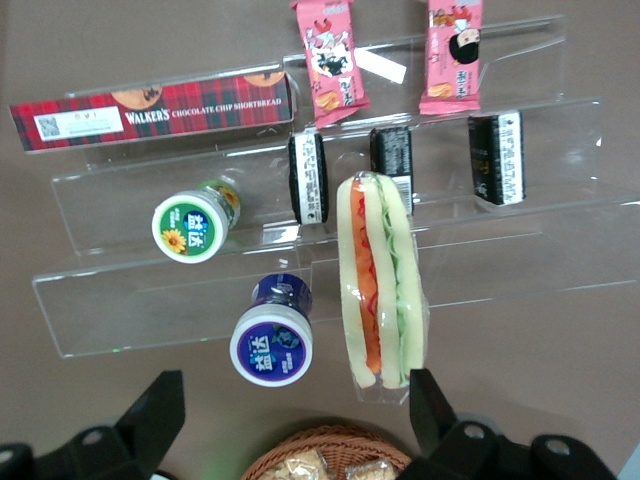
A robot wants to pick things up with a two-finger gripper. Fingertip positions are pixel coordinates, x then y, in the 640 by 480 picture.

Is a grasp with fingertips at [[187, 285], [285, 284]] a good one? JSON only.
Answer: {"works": false, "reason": "slips"}

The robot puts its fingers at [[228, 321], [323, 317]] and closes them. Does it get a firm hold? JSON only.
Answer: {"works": true}

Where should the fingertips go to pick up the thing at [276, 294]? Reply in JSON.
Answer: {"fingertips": [[224, 318], [326, 340]]}

